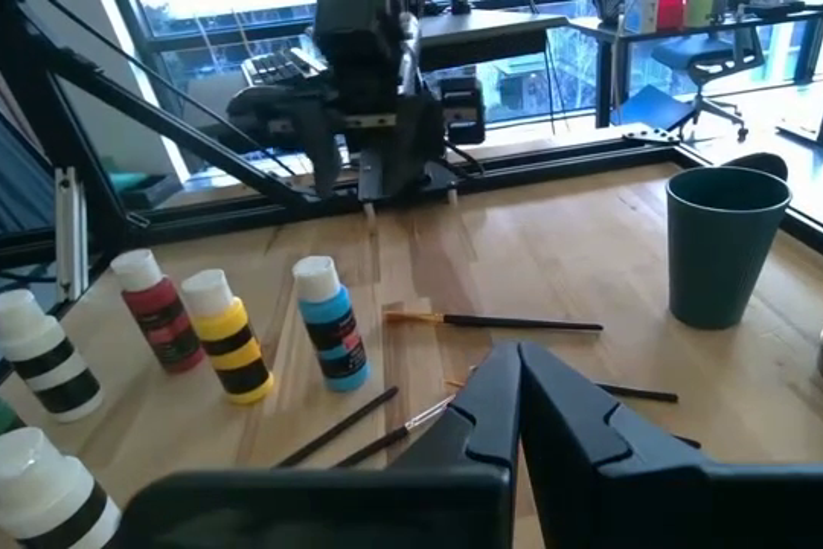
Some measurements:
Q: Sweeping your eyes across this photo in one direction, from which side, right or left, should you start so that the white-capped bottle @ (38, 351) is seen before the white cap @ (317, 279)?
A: left
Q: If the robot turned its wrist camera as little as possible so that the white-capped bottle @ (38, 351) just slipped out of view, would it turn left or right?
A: right
